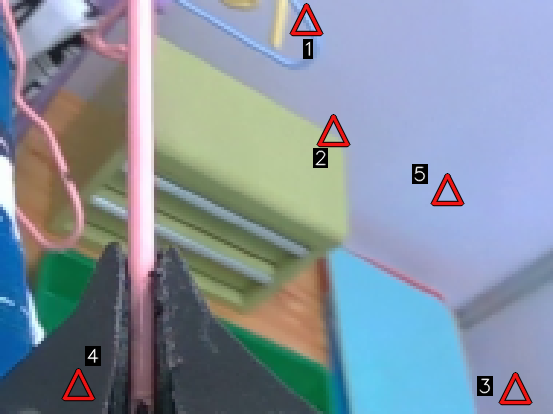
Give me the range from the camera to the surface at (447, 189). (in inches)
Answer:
48 inches
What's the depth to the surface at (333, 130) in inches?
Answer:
44 inches
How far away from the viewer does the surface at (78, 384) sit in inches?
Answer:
3 inches
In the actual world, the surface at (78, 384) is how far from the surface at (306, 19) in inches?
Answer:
35 inches
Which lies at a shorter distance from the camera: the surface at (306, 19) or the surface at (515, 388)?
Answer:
The surface at (306, 19)
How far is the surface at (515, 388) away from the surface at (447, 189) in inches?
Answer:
13 inches
